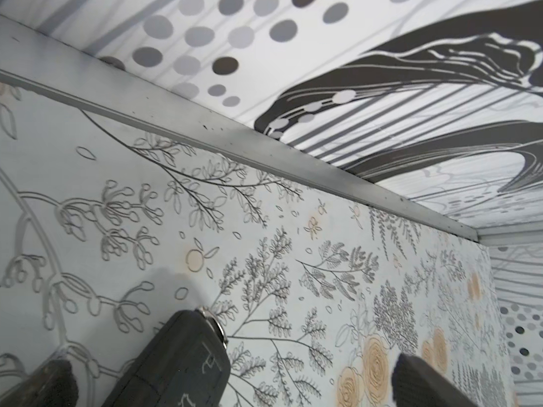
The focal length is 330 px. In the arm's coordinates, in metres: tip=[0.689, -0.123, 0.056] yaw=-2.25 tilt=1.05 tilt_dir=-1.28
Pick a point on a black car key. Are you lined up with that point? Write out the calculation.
Black car key: pixel (174, 402)
Where the gripper would land if it went straight down: (152, 357)
Offset right in the image ≈ -0.001 m
Offset up in the image ≈ -0.010 m
Image right, in the arm's axes = (cos(yaw), sin(yaw)) = (cos(-2.25), sin(-2.25)) = (-0.628, -0.778)
Image up, in the arm's axes = (-sin(yaw), cos(yaw)) = (0.778, -0.628)
Move = offset right × image right + offset up × image up = -0.001 × (-0.628, -0.778) + (-0.010) × (0.778, -0.628) = (-0.007, 0.007) m
Goal = tip + move = (0.689, -0.123) + (-0.007, 0.007) = (0.682, -0.116) m
Length of the move = √((-0.007)² + 0.007²) = 0.010 m
Lined up (within 0.02 m)? 0.010 < 0.02, so yes
